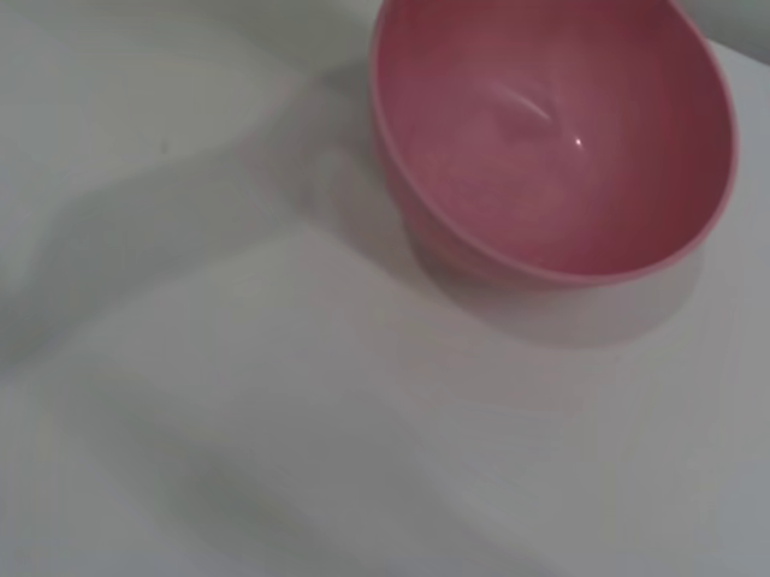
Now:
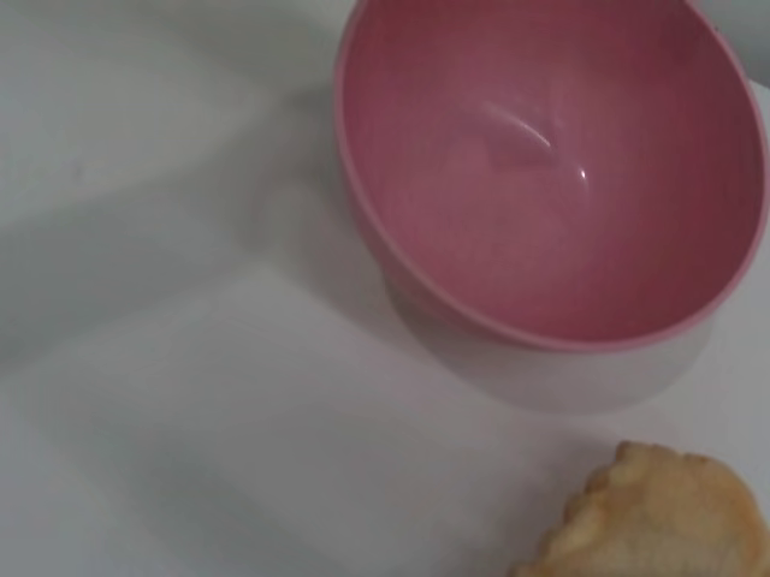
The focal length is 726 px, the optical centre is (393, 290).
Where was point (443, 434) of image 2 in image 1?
[488, 370]
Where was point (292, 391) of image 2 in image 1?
[357, 332]
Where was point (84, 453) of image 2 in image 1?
[186, 380]
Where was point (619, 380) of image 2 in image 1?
[642, 327]
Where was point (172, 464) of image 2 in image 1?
[259, 390]
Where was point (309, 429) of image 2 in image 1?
[373, 364]
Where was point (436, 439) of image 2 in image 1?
[481, 374]
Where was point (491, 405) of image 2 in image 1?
[529, 347]
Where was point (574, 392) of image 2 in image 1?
[602, 337]
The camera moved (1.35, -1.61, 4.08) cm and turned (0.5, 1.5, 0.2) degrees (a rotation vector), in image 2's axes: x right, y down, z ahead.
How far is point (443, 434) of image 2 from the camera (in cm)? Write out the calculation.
Match in image 1: (488, 370)
Lens distortion: small
With the camera's turn undone = (488, 370) rotated by (-0.5, -1.5, -0.2) degrees = (469, 376)
Disparity in y = 376 - 434 = -58 px
Pixels from centre = 376 - 290 = 86 px
Depth = (focal length * move down - pixels from centre * move ahead) / disparity = (726 * (-1.61) - 86 * 4.08) / (-58) = (-1168.86 - 350.88) / (-58) = -1519.74 / (-58) = 26.2 cm
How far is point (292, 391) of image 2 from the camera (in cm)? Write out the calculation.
Match in image 1: (357, 332)
Lens distortion: small
With the camera's turn undone = (357, 332) rotated by (-0.5, -1.5, -0.2) degrees = (338, 339)
Disparity in y = 339 - 391 = -52 px
Pixels from centre = 339 - 290 = 49 px
Depth = (focal length * move down - pixels from centre * move ahead) / disparity = (726 * (-1.61) - 49 * 4.08) / (-52) = (-1168.86 - 199.92) / (-52) = -1368.78 / (-52) = 26.3 cm
